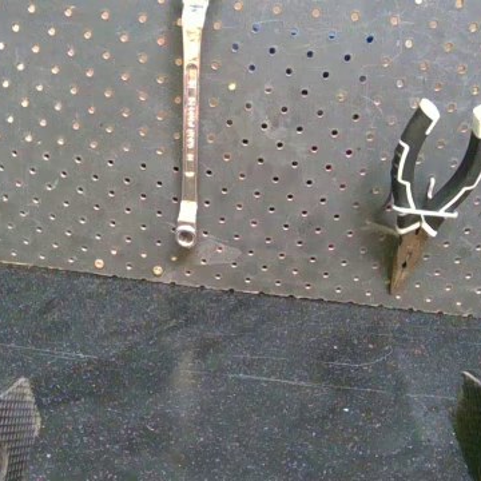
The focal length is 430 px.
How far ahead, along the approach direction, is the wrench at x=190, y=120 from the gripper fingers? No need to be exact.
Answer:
Looks like 0.25m.
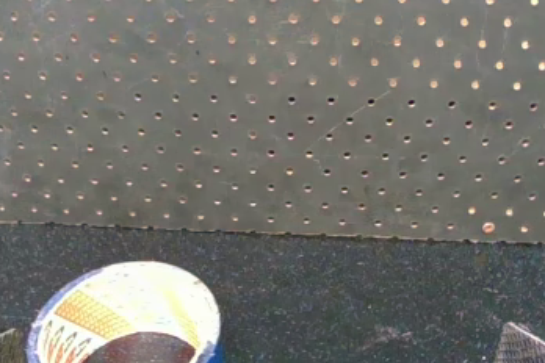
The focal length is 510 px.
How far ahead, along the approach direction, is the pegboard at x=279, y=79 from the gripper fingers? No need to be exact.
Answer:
Looks like 0.24m.
